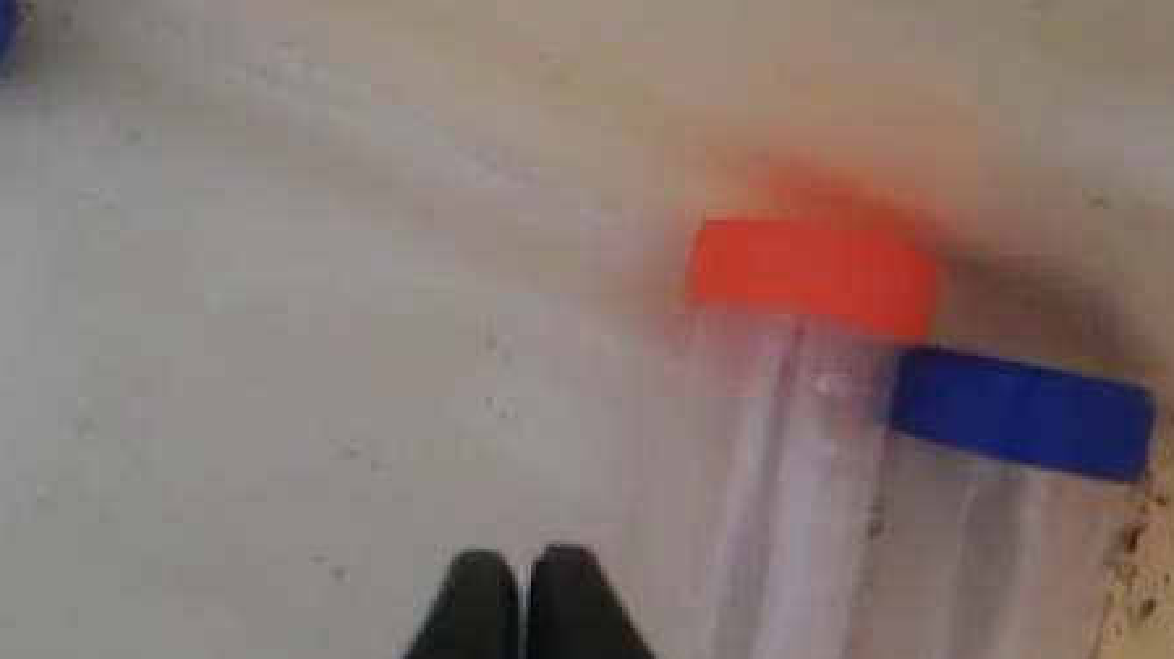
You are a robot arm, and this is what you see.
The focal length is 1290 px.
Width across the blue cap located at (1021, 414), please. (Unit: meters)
0.014
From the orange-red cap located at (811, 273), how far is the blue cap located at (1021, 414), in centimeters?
3.4
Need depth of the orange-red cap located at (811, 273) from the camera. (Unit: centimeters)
17.8
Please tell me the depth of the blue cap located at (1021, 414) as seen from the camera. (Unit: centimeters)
17.5
